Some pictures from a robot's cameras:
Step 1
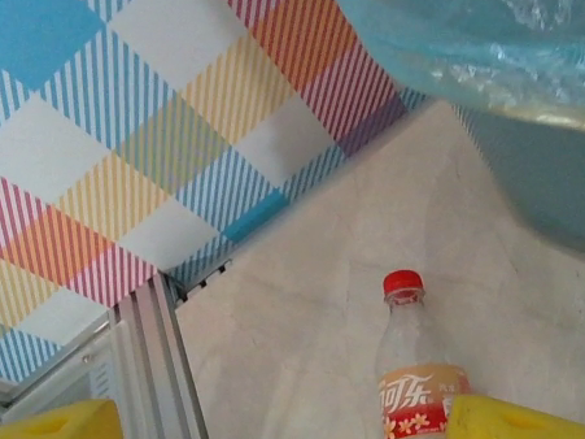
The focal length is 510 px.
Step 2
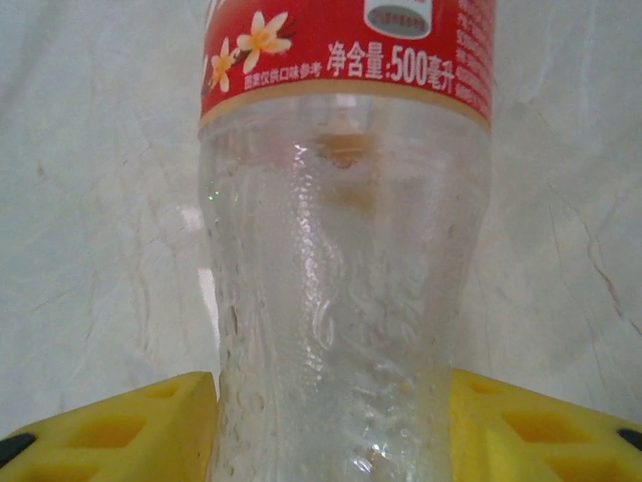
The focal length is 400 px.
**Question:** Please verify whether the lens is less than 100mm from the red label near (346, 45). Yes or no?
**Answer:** yes

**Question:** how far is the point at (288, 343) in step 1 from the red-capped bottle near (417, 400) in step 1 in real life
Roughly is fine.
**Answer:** 169mm

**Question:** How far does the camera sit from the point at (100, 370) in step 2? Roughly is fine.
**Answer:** 139mm

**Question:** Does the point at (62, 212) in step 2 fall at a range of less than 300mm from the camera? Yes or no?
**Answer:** yes

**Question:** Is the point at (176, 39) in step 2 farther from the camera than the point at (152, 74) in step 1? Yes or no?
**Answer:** no

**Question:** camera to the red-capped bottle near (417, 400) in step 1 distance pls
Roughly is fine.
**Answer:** 324mm

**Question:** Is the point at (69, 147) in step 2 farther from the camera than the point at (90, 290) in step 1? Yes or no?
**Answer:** no

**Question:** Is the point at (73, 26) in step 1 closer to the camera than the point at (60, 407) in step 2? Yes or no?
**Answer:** no

